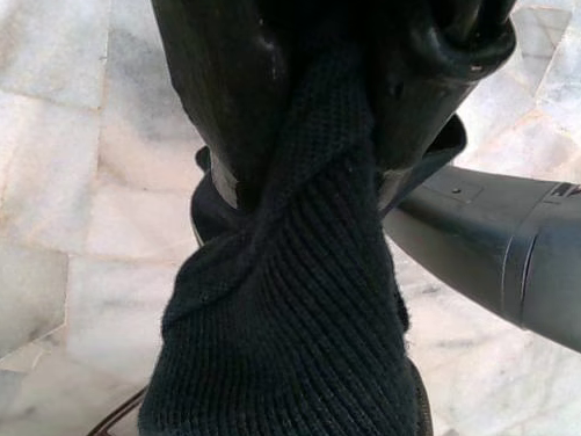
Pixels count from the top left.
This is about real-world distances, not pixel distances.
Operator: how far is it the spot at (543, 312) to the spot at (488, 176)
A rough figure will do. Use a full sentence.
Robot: In the real scene, the spot at (543, 312) and the spot at (488, 176) are separated by 0.10 m, point to point.
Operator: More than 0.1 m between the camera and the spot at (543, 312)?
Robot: Yes.
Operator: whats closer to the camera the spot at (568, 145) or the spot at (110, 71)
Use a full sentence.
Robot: When the spot at (568, 145) and the spot at (110, 71) are compared by distance to the camera, the closer is the spot at (110, 71).
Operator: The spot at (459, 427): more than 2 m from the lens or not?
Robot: No.
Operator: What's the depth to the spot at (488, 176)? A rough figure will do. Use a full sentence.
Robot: From the viewpoint of this photo, the spot at (488, 176) is 0.31 m away.
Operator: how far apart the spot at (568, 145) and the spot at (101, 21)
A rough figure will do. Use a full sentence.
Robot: The spot at (101, 21) lies at a distance from the spot at (568, 145) of about 0.81 m.
